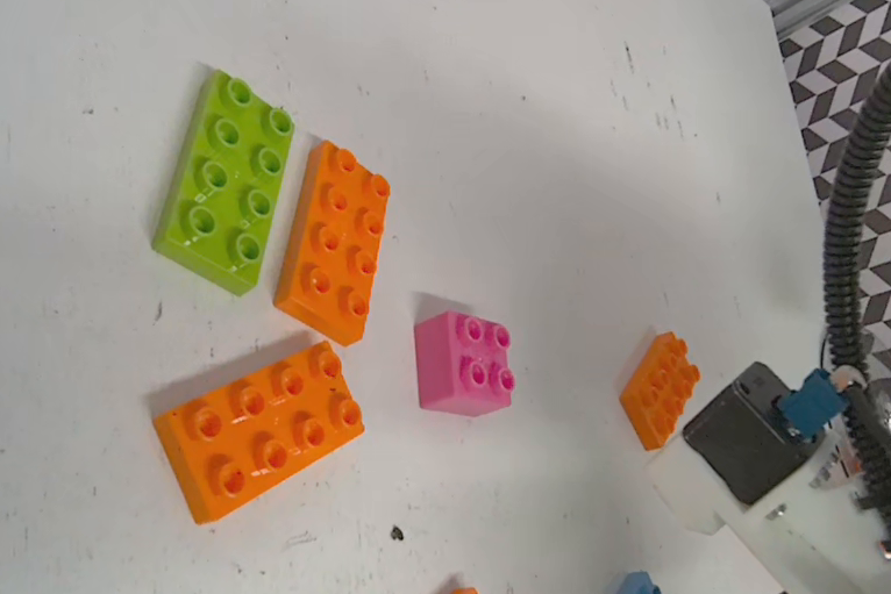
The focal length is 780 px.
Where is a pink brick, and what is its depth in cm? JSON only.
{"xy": [461, 342], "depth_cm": 29.2}
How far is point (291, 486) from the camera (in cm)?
25.0
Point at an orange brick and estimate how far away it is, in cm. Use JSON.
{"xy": [283, 415], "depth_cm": 24.1}
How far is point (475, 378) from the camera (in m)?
0.292
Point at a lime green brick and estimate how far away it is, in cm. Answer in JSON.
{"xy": [213, 231], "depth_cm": 23.5}
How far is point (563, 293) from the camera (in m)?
0.384
